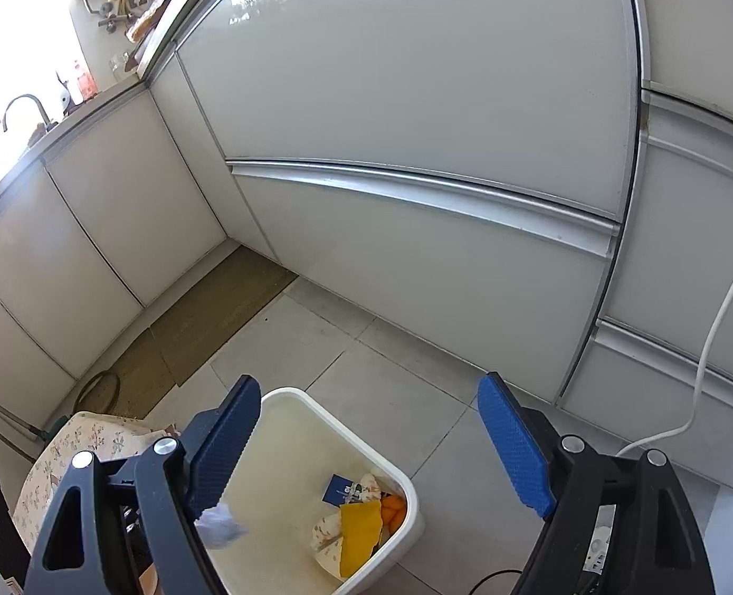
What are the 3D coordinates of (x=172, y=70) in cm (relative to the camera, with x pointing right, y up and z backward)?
(-44.1, 51.1, -50.1)

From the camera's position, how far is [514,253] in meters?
0.293

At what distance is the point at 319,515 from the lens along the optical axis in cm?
45.4

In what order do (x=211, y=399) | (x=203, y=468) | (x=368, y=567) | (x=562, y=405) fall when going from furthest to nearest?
(x=211, y=399)
(x=562, y=405)
(x=368, y=567)
(x=203, y=468)

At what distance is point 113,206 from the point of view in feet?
2.448

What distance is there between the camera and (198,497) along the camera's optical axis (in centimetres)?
5.8

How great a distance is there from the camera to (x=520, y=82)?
0.575ft

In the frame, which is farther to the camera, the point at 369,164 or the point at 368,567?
the point at 369,164

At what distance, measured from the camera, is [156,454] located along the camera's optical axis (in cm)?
6.0

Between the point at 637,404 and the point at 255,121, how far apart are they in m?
0.673

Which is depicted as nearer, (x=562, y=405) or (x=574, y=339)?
(x=574, y=339)

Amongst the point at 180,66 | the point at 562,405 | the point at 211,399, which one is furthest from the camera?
the point at 211,399

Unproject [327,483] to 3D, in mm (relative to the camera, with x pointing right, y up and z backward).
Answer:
(-67, -318, -487)

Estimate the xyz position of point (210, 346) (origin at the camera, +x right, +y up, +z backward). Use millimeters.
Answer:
(-439, -140, -839)

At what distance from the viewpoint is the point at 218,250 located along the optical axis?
1.101 metres

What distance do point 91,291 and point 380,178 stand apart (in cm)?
99.7

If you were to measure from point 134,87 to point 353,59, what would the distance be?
88.4cm

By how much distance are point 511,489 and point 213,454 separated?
1.704 ft

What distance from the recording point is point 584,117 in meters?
0.159

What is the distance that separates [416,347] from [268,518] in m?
0.438

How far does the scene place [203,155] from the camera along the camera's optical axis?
717 millimetres

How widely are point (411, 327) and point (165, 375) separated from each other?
28.84 inches

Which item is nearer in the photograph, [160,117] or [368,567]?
[368,567]
